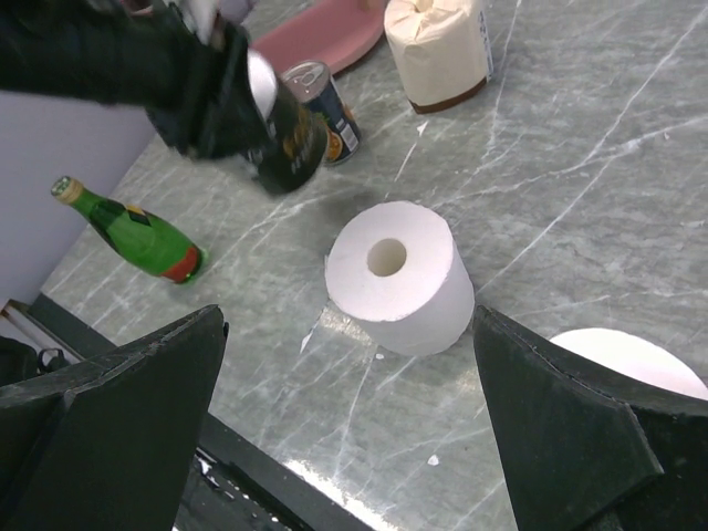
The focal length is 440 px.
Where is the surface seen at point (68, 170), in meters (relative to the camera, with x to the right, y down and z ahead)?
(-0.487, -0.153, 0.711)

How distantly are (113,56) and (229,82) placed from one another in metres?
0.070

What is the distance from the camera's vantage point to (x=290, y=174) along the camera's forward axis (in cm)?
42.4

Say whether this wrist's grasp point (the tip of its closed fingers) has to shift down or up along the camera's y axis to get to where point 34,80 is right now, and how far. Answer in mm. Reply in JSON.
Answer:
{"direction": "up", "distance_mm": 118}

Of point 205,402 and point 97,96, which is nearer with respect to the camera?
point 205,402

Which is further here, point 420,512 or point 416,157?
point 416,157

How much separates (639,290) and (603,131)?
7.26 inches

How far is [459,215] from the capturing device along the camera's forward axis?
472mm

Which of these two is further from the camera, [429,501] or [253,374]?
[253,374]

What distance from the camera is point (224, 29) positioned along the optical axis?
0.277 meters

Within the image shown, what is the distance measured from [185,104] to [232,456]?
0.340m

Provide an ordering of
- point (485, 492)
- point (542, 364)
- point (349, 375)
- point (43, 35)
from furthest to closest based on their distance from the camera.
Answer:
point (349, 375) → point (485, 492) → point (43, 35) → point (542, 364)

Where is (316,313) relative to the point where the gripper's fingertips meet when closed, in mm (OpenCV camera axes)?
(-45, 37, 331)

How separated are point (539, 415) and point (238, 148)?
320 millimetres

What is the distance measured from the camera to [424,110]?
1.824 ft

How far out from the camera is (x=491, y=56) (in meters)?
0.565

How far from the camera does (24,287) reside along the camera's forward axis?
0.707 meters

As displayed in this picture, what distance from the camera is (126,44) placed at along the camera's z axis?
0.254 metres

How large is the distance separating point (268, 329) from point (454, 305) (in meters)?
0.229

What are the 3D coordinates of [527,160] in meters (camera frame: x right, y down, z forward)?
(0.180, -0.112, 0.473)

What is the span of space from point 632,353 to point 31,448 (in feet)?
0.962

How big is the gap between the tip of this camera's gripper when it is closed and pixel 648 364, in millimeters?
211

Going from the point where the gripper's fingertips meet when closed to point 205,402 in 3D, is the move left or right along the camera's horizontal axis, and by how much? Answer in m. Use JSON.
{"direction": "left", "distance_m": 0.043}

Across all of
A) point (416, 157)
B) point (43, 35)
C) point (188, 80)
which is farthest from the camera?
point (416, 157)

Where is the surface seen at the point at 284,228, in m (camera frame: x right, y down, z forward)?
(-0.099, -0.045, 0.558)

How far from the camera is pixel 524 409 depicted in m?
0.102

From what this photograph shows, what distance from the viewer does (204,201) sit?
64.4 centimetres
